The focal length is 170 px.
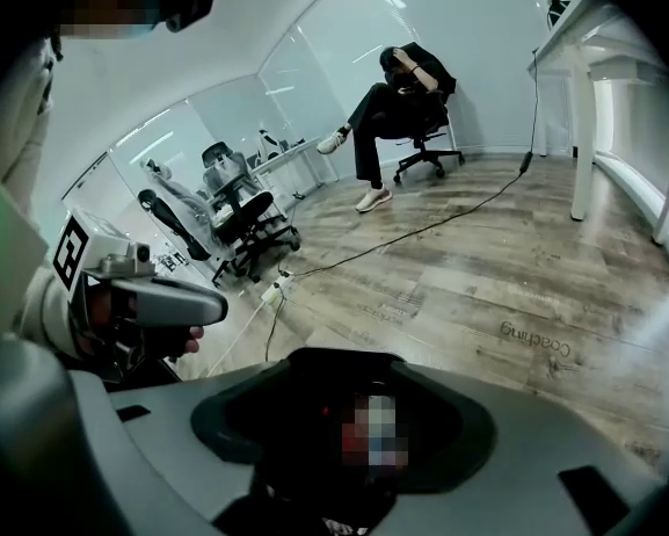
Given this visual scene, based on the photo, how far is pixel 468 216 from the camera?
69.7 centimetres

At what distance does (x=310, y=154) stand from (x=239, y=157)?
1.451 metres

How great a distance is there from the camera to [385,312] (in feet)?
1.814

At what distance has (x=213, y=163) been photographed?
1.405 meters

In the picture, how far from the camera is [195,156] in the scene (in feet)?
5.672

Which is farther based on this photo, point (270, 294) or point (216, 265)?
point (216, 265)

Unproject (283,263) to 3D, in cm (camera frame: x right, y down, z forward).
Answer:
(-36.5, -3.1, 121.6)

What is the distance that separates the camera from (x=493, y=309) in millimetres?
378

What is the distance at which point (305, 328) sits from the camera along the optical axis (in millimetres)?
661

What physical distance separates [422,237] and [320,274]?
1.741 ft

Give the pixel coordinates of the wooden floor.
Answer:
(612, 211)

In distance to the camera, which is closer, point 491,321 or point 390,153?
point 491,321

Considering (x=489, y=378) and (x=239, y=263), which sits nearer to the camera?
(x=489, y=378)

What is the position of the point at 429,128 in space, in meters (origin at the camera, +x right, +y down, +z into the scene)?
(0.681, -1.035, 0.988)

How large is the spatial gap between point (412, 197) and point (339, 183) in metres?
1.629

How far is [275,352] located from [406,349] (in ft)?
1.644

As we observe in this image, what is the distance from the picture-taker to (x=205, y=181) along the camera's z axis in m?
1.452

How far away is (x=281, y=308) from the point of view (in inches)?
32.88
